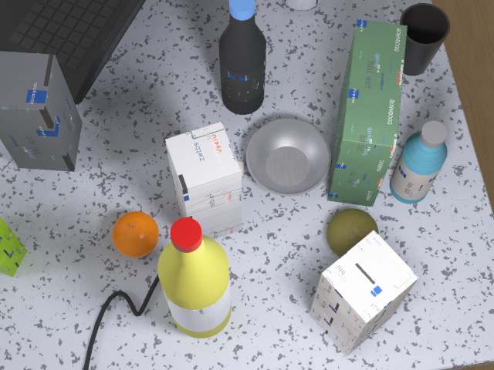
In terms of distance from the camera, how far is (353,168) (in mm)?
1015

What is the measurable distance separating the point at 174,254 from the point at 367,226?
11.72 inches

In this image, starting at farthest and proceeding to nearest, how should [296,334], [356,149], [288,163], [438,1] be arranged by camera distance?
[438,1]
[288,163]
[296,334]
[356,149]

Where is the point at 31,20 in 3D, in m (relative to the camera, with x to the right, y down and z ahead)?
(-0.313, -0.239, 1.217)

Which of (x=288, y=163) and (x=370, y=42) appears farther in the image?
(x=288, y=163)

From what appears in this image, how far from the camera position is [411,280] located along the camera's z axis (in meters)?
0.887

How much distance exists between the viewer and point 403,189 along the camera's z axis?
1.088m

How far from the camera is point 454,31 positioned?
2.187 metres

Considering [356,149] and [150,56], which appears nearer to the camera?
[356,149]

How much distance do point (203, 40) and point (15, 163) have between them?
31.9 cm

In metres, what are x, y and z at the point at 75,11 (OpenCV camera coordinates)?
(-0.250, -0.254, 1.223)

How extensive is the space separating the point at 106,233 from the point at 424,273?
0.419 meters

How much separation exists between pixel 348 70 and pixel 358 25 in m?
0.058

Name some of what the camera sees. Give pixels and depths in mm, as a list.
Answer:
- bottle [195,280]: 858 mm

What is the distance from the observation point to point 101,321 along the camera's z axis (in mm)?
1063

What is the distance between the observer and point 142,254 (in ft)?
3.495

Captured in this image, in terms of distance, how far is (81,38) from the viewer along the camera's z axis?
47.50 inches

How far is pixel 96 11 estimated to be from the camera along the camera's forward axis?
1.223 meters
